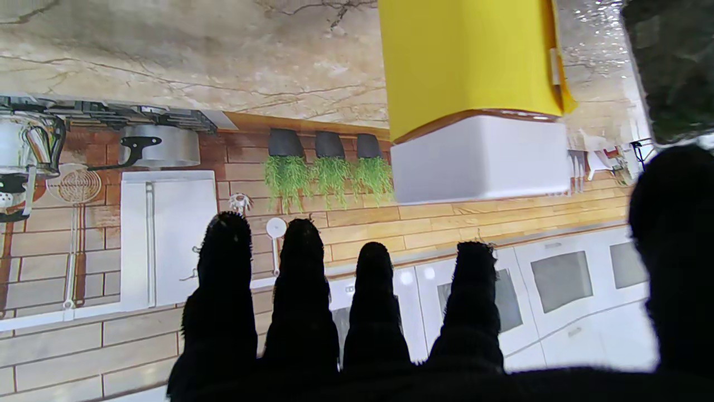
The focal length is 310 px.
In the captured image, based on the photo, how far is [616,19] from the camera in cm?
23.9

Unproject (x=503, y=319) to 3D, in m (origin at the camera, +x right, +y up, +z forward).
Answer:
(0.318, -0.259, 0.655)

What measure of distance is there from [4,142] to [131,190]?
141mm

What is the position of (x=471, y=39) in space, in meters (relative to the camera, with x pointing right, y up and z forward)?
(0.044, 0.061, 0.116)

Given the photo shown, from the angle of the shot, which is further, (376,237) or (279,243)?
(376,237)

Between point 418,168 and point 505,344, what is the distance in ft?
2.15

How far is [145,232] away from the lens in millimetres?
395

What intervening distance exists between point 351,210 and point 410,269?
159mm

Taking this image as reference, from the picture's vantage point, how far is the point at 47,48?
204mm

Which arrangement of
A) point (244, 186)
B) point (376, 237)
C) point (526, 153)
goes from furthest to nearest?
point (376, 237), point (244, 186), point (526, 153)

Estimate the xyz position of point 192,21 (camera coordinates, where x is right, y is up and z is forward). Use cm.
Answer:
(-10.9, 11.8, 20.0)

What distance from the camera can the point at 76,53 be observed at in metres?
0.21

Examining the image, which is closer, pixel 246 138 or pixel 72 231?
pixel 72 231

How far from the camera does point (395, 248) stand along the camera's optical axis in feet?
1.85

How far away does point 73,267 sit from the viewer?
355 mm

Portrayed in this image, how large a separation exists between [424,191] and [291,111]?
263 mm

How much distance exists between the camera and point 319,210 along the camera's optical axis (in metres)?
0.51

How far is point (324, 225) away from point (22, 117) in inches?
16.21

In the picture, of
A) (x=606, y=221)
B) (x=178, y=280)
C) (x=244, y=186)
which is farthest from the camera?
(x=606, y=221)

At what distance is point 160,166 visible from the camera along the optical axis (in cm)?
42.1

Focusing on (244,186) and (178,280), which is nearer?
(178,280)

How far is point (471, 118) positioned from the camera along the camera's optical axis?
11.8 centimetres

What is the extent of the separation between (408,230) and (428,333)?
7.46 inches
